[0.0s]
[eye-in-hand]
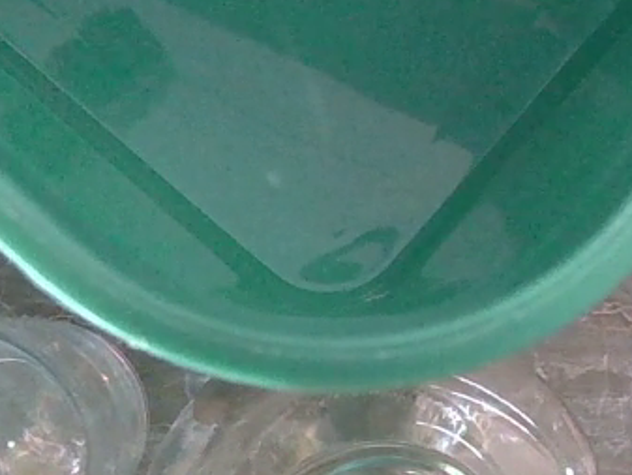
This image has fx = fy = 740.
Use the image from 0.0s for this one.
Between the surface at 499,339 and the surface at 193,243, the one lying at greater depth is the surface at 193,243.
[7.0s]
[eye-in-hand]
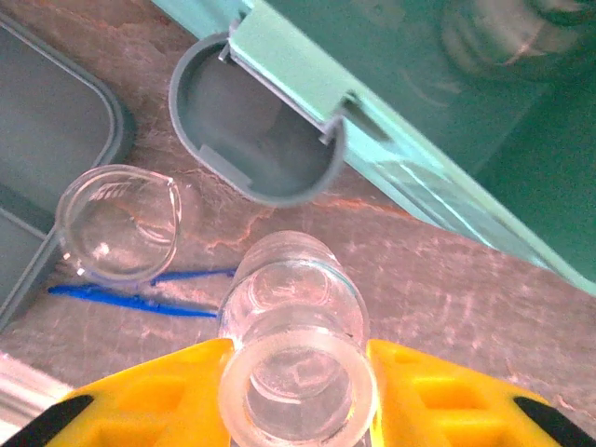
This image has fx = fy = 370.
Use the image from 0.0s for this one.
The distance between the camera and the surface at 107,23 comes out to 0.168 m.
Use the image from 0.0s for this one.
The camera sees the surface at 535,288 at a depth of 0.040 m.
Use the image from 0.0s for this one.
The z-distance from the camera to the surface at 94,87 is 0.166 m.
